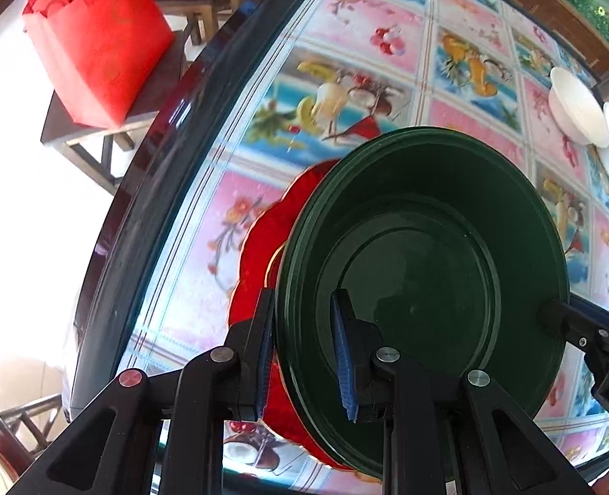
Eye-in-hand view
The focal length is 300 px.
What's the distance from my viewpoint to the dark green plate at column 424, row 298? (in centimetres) 16.3 cm
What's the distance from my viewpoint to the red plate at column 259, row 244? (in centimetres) 15.7 cm
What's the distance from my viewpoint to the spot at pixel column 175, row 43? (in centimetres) 51.3 cm
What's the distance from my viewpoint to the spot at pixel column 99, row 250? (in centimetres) 18.9 cm
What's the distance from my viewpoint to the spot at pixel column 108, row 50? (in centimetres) 32.1 cm
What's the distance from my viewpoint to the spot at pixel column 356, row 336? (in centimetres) 9.2 cm
